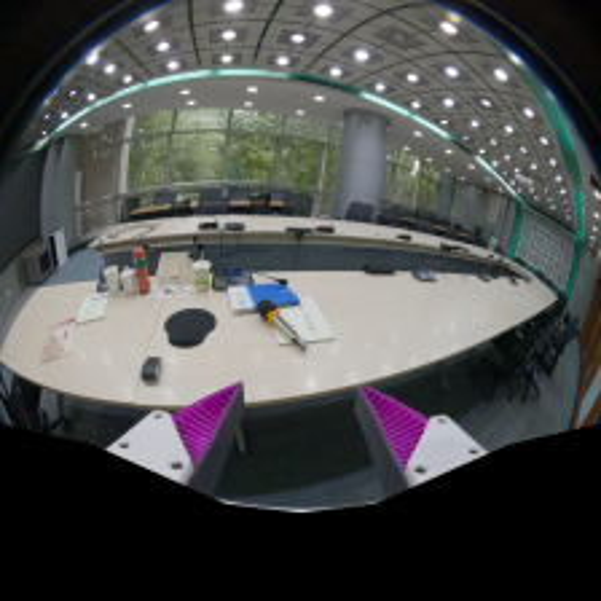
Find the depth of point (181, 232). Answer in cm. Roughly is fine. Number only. 197
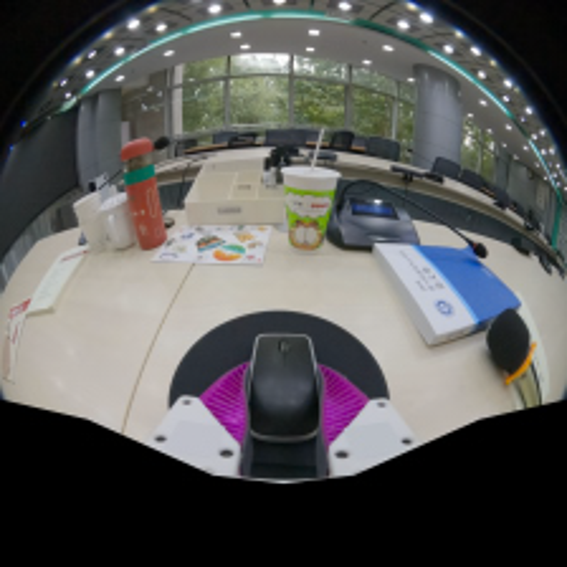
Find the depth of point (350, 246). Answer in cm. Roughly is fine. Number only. 38
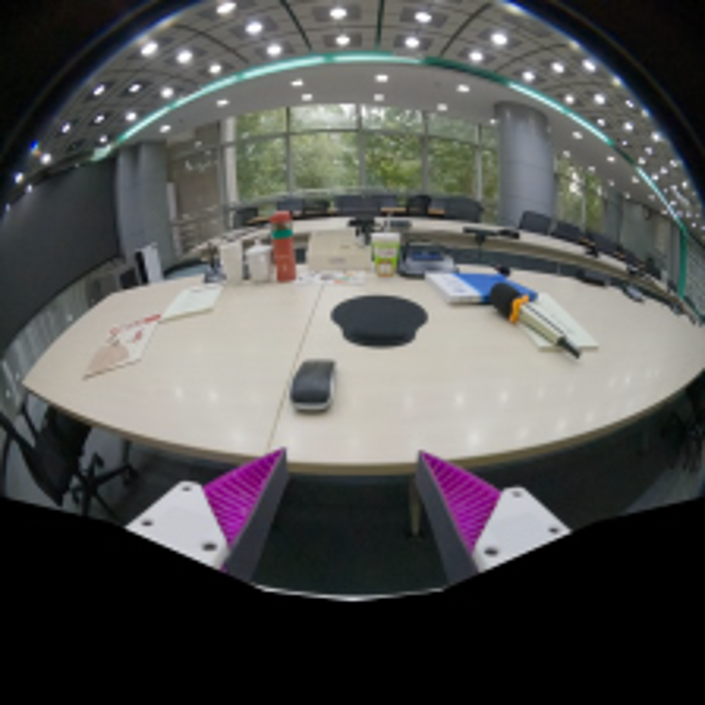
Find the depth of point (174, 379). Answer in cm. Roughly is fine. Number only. 42
